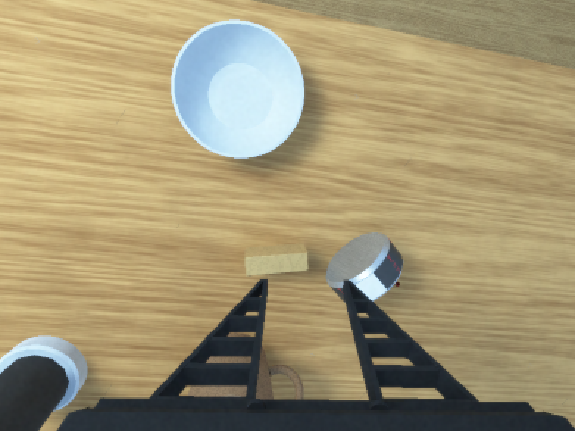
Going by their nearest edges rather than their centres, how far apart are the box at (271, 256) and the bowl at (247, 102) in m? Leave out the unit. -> 0.11
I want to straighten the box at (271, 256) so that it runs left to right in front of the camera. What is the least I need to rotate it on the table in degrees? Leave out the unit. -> 3
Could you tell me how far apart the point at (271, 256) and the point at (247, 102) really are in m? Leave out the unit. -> 0.17
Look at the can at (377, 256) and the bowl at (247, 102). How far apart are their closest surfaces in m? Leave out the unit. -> 0.15
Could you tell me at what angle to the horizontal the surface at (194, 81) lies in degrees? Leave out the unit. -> 45
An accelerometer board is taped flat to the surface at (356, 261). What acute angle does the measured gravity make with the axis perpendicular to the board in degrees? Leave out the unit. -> 90
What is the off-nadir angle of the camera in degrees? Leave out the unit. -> 14
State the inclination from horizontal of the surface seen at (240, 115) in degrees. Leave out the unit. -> 0
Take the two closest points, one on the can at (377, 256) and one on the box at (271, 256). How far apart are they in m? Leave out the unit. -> 0.02
